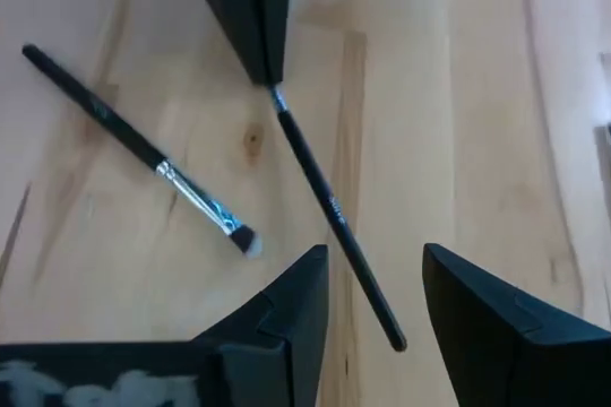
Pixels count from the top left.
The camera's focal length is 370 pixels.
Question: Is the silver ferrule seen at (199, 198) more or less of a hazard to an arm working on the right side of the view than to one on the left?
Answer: Less.

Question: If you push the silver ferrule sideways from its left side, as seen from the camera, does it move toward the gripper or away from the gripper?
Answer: Toward the gripper.

